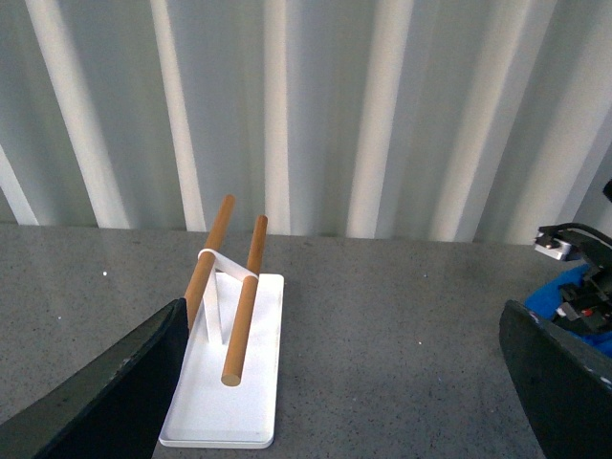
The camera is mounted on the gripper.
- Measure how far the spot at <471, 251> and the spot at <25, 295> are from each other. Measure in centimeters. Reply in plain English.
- Around 69.3cm.
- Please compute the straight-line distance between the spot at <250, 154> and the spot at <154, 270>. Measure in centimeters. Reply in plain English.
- Just about 23.9cm.
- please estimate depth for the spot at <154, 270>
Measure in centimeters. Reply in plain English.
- Its depth is about 57.5cm.
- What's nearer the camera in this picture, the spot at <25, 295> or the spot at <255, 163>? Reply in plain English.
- Should be the spot at <25, 295>.
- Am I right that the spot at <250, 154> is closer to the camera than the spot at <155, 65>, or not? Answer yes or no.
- No
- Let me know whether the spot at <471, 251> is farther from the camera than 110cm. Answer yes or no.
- No
